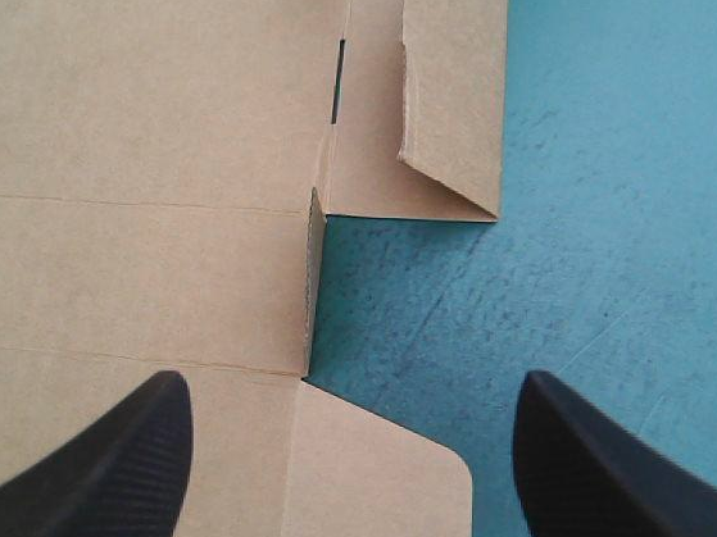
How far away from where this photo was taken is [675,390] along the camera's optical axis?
336mm

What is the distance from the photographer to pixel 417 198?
379 millimetres

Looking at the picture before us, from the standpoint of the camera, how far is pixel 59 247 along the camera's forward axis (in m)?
0.409

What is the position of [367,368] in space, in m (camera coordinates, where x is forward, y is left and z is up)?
(0.362, -0.005, -0.057)

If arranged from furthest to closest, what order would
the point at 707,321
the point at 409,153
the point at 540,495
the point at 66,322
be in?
the point at 66,322
the point at 707,321
the point at 409,153
the point at 540,495

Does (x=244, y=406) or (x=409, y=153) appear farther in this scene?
(x=244, y=406)

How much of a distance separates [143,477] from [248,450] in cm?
27.4

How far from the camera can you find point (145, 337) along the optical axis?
38.6cm

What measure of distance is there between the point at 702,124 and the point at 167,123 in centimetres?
32.7

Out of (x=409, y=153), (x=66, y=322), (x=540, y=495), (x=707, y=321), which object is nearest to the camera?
(x=540, y=495)

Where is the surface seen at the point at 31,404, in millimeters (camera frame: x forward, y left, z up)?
(386, 199, -83)

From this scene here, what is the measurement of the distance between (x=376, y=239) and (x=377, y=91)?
0.097 m

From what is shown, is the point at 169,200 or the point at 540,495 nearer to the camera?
the point at 540,495

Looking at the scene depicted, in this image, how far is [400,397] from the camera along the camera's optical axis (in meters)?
0.356

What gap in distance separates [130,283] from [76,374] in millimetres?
63

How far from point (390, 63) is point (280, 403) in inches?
8.75

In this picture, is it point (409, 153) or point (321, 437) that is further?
point (321, 437)

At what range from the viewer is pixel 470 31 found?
0.357m

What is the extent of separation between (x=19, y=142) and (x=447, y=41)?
29.8cm

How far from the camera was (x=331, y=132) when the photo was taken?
399 mm

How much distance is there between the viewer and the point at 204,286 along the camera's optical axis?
15.27 inches

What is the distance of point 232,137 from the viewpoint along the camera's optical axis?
1.342 ft

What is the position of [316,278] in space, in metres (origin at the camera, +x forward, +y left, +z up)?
(0.359, 0.024, -0.006)
